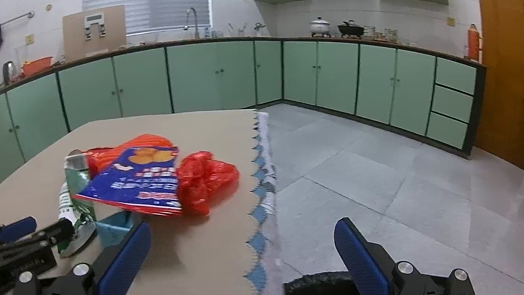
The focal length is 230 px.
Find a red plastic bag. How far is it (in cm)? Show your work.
Location: (200, 174)
Opposite edges: (180, 163), (214, 193)
Apparent span = √((214 − 180)² + (193 − 163)²) = 45 px
True span ≈ 4.7 cm
Depth = focal length × true span / apparent span = 230 × 4.7 / 45 = 24.0 cm
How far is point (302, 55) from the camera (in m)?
2.194
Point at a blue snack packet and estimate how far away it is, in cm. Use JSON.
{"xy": [140, 181], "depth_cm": 19.1}
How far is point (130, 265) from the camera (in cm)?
8.0
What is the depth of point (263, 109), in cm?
243.1
